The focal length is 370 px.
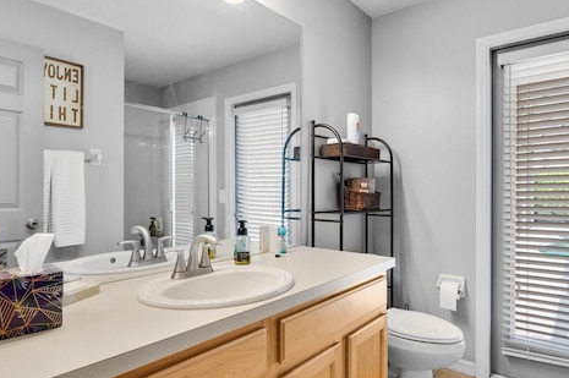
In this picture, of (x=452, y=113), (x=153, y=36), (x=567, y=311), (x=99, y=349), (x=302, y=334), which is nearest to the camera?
(x=99, y=349)

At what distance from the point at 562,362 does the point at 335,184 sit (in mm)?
1596

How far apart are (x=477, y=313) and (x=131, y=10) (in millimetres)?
2374

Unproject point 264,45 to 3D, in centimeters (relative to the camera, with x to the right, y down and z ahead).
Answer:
(-9, -72, 189)

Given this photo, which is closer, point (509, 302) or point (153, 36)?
point (153, 36)

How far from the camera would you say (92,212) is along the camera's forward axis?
131cm

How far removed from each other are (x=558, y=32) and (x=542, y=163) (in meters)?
0.71

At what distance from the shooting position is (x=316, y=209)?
220 centimetres

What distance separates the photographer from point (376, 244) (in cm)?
266

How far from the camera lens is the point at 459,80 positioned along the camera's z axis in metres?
2.27

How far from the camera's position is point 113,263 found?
135 cm

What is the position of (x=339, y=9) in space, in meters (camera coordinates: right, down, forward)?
(0.36, -1.15, 2.36)

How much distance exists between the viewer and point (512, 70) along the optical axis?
2143 millimetres

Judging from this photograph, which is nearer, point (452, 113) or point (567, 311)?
point (567, 311)

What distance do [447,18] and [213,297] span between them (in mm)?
2200

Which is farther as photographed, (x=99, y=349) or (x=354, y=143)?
(x=354, y=143)

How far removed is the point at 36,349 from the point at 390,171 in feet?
7.22

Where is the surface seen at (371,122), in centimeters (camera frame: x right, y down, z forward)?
(64, -48, 267)

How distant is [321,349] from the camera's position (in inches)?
51.8

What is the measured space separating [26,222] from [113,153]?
1.11 feet

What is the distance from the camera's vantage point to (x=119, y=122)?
137 cm

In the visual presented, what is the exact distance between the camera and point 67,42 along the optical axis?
1.24 metres

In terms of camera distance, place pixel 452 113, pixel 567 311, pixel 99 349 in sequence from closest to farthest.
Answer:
pixel 99 349, pixel 567 311, pixel 452 113
